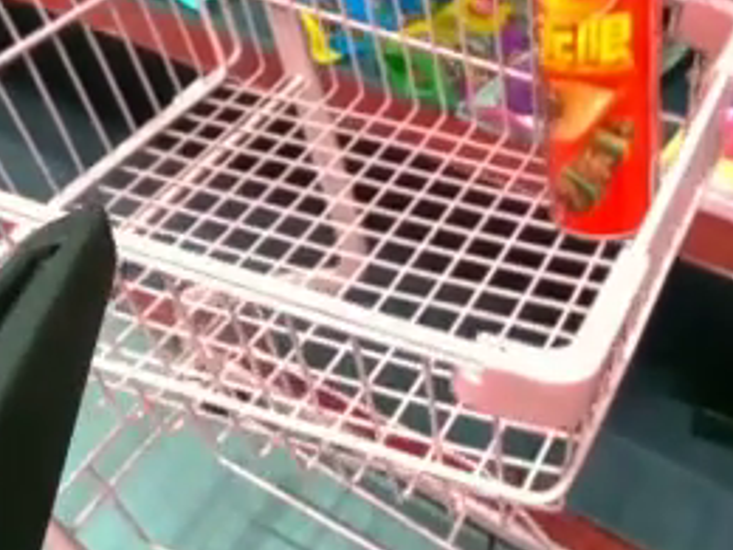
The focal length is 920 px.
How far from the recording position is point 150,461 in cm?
115.6

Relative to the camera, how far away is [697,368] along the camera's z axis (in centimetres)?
104.3

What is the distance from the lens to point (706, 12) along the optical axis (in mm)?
491

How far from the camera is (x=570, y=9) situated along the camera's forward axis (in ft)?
1.450

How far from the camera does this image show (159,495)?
1110mm

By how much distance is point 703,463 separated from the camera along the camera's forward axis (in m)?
0.982

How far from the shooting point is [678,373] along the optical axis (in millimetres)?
1044

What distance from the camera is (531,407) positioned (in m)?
0.314

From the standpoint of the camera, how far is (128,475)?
1.137 m

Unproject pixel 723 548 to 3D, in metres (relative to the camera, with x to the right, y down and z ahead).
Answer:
(0.369, 0.281, 0.917)
